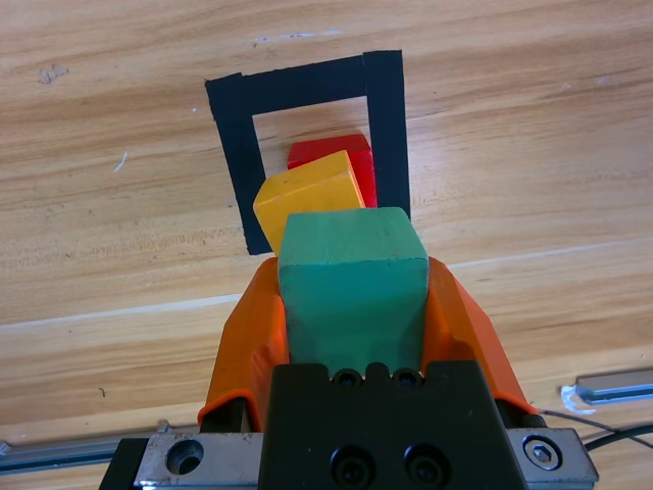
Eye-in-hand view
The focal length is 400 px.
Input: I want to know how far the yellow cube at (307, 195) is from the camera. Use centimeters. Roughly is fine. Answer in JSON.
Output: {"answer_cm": 15}
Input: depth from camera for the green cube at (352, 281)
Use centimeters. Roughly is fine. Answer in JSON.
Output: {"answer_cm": 12}
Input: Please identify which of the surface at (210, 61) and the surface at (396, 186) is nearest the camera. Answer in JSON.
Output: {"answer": "surface at (210, 61)"}
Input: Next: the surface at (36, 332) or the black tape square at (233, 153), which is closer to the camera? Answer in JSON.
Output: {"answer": "black tape square at (233, 153)"}
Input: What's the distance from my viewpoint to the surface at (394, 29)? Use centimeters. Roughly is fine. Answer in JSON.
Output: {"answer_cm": 20}
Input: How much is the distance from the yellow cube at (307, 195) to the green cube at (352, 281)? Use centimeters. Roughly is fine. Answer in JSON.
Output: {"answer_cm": 5}
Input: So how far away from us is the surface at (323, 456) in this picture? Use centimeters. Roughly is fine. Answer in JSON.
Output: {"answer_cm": 6}
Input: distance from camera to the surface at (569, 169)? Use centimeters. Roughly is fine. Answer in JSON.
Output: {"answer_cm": 23}
